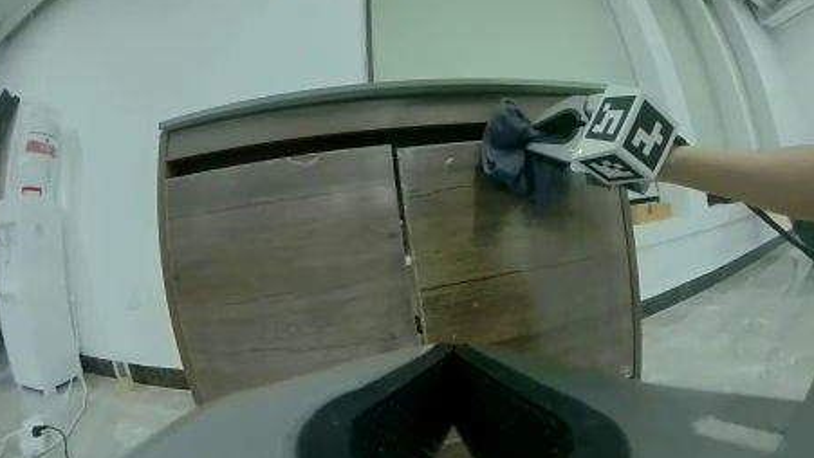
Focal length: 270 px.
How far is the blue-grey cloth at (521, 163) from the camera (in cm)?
39.1
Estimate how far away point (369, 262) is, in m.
0.35
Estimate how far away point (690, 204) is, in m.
1.08
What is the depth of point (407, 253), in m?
0.36
